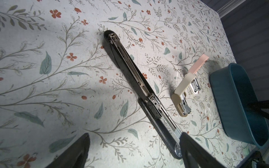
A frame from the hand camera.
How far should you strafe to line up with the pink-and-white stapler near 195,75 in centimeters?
right by 12.8
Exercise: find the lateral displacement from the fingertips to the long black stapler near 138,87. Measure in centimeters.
right by 0.9
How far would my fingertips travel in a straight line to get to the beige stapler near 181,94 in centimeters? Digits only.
17.5
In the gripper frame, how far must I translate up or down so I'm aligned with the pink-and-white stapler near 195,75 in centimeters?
up by 1.4
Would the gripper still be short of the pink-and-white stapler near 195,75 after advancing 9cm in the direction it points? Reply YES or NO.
YES
